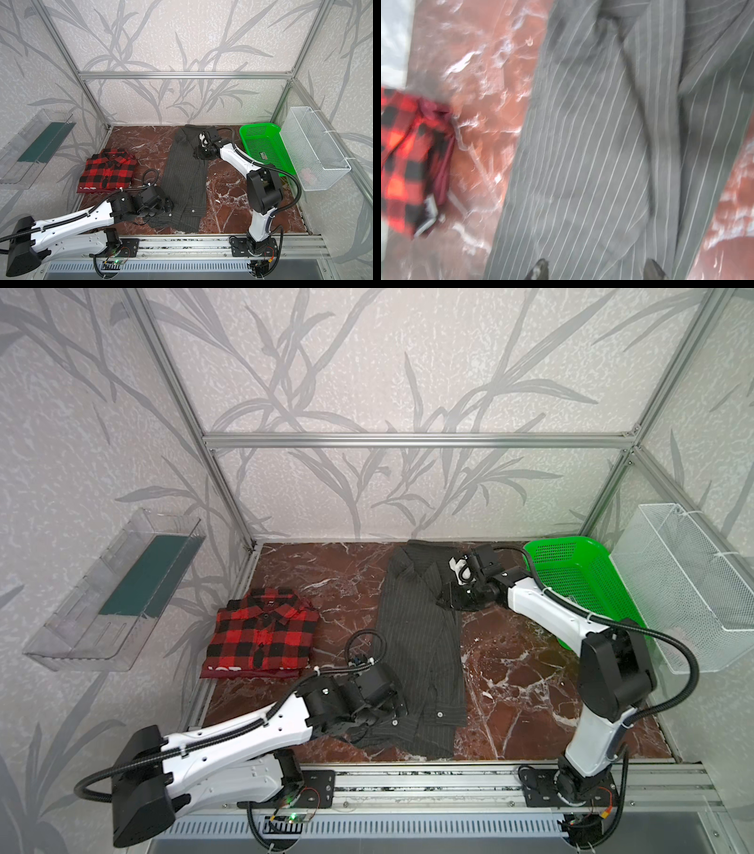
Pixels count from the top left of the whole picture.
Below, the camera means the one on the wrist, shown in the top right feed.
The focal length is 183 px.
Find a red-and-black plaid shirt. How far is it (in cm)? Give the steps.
Pixel: (399, 162)
Edge pixels: (397, 231), (405, 92)
Span in the image = sqrt((405 - 397)^2 + (231 - 92)^2) = 139 px
True span: about 23.5 cm
Depth = focal length * true span / span in the image = 183 * 23.5 / 139 = 30.9 cm
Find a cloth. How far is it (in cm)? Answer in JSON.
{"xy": [593, 154], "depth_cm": 19.4}
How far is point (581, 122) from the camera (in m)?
0.197
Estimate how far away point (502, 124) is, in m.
0.299
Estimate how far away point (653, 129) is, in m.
0.174
